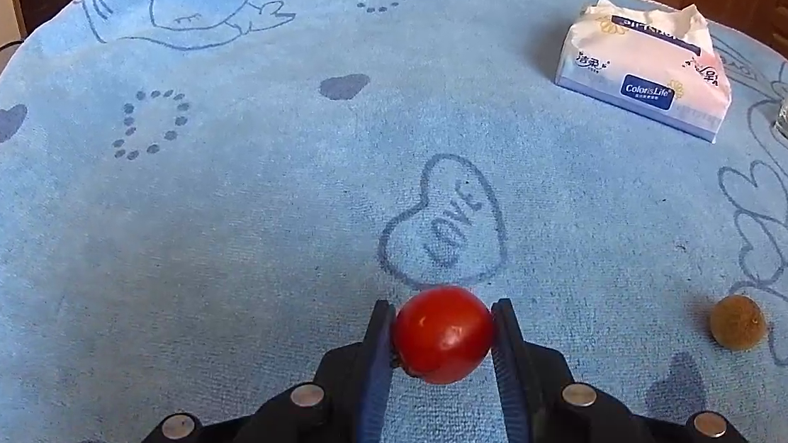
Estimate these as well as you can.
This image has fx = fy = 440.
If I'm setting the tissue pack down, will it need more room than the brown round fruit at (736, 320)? Yes.
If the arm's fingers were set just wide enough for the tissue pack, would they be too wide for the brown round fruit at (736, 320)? Yes.
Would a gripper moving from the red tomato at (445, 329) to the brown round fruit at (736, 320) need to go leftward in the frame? No.
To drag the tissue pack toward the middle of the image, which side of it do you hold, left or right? Left.
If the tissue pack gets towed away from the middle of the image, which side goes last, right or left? Left.
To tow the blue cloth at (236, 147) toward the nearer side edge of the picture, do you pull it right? No.
